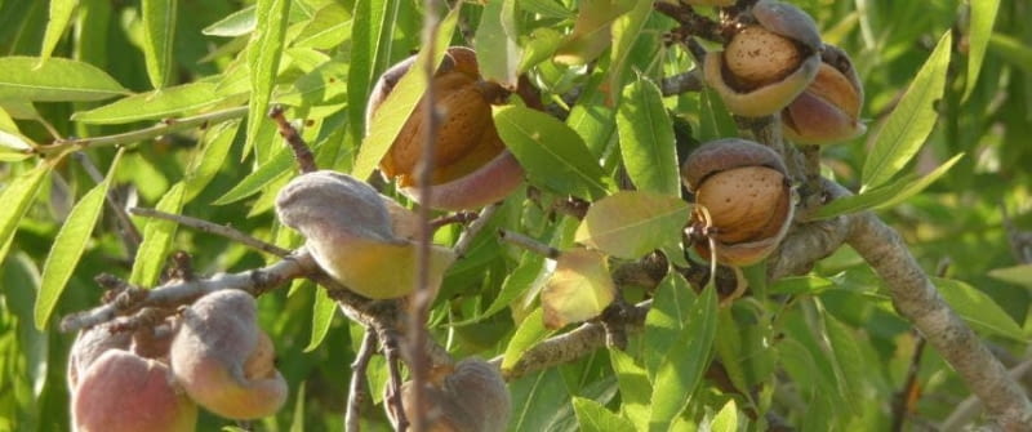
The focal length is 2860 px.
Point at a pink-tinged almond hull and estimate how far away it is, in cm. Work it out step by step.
Pixel: (476, 186)
Edges: (414, 200), (523, 170)
Size in pixels = sqrt((523 - 414)^2 + (200 - 170)^2) = 113 px
Actual size ≈ 3.0 cm
Distance from the camera = focal length * actual size / size in pixels = 2860 * 3.0 / 113 = 75.9 cm
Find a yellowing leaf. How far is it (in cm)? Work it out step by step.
Pixel: (632, 223)
Edges: (577, 232), (689, 213)
Size in pixels = sqrt((689 - 577)^2 + (232 - 213)^2) = 114 px
Actual size ≈ 3.1 cm
Distance from the camera = focal length * actual size / size in pixels = 2860 * 3.1 / 114 = 77.8 cm
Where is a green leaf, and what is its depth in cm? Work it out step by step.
Pixel: (70, 246)
Edges: (36, 328), (119, 151)
Size in pixels = sqrt((119 - 36)^2 + (328 - 151)^2) = 195 px
Actual size ≈ 6.0 cm
Distance from the camera = focal length * actual size / size in pixels = 2860 * 6.0 / 195 = 88.0 cm
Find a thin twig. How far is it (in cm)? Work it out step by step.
Pixel: (143, 133)
Edges: (35, 151), (247, 112)
Size in pixels = sqrt((247 - 35)^2 + (151 - 112)^2) = 216 px
Actual size ≈ 6.5 cm
Distance from the camera = focal length * actual size / size in pixels = 2860 * 6.5 / 216 = 86.1 cm
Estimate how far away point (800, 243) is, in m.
0.87
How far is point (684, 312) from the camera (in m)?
0.80
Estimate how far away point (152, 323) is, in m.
0.68
